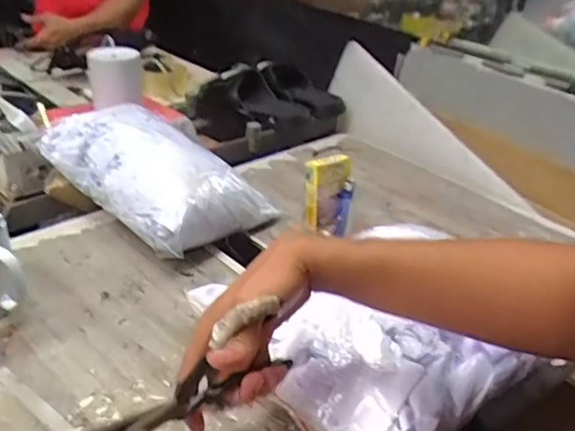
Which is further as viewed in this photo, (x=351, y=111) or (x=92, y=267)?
(x=351, y=111)

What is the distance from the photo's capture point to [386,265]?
43.3 cm

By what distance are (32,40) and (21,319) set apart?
1061 mm

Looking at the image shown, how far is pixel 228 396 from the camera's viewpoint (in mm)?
443

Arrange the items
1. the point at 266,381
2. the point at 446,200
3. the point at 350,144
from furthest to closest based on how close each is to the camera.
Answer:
1. the point at 350,144
2. the point at 446,200
3. the point at 266,381

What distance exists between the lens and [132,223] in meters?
0.712

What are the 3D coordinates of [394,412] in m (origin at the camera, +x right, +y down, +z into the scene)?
(0.087, 0.160, 0.465)

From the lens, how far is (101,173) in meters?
0.745

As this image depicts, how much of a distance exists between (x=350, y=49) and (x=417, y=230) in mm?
522

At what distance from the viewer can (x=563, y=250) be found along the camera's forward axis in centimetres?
41.6

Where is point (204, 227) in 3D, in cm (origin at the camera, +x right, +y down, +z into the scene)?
(-10.3, 1.4, 71.4)

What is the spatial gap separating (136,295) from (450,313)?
0.369 m

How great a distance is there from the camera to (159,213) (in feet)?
2.209

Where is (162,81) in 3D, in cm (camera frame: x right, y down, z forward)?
(-25.6, -27.6, 117.6)

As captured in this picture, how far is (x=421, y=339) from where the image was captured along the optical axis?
1.750ft

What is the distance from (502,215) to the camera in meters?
0.909

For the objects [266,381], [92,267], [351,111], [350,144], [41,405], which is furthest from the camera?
[351,111]

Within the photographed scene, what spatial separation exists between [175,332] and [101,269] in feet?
0.487

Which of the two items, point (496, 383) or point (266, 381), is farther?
point (496, 383)

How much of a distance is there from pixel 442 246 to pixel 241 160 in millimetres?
665

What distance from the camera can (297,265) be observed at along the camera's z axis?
0.424 m

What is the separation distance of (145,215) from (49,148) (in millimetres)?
196

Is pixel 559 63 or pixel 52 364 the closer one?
pixel 52 364
